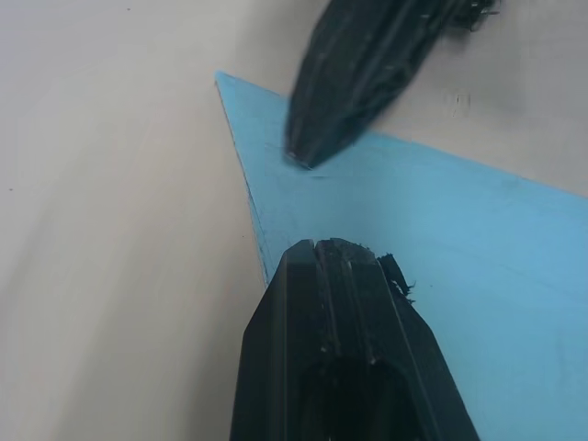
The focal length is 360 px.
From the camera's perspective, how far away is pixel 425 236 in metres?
0.099

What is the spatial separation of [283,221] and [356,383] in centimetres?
5.2

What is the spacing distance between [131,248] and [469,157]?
10.5 cm

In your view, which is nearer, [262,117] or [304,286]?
[304,286]

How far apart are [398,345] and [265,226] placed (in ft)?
0.171

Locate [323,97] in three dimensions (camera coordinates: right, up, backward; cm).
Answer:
(0.8, 3.2, -9.4)

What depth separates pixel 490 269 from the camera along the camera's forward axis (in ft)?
0.309

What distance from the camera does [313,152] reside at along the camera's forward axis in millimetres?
100

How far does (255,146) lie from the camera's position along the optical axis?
0.348ft

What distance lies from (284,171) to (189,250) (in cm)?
3.5

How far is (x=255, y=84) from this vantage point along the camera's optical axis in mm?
120

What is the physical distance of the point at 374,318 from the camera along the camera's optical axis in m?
0.062

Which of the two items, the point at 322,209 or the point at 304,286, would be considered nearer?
the point at 304,286

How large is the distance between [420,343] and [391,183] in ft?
0.179

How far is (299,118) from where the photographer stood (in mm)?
99

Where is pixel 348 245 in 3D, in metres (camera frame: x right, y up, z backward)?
(0.012, -0.006, -0.081)

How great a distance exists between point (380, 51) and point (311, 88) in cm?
1.9

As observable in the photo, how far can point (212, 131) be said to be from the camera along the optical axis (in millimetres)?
116

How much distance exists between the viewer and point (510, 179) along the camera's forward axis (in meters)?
0.105

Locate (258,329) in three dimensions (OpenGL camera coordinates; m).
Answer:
(-0.006, -0.020, -0.066)
